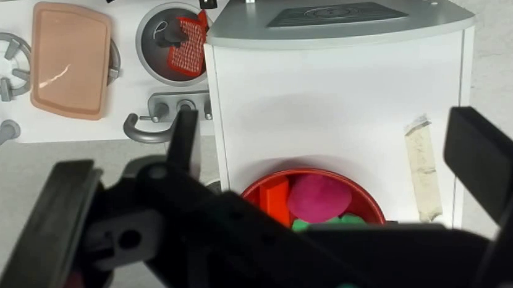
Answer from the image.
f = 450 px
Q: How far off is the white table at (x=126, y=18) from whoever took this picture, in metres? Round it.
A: 0.85 m
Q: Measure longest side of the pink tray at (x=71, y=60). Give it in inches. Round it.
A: 9 in
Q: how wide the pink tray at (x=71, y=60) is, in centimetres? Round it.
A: 16 cm
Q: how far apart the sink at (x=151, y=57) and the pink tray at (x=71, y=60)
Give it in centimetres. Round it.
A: 15 cm
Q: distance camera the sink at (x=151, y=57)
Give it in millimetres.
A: 883 mm
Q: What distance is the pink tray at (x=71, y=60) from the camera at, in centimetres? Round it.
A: 86 cm
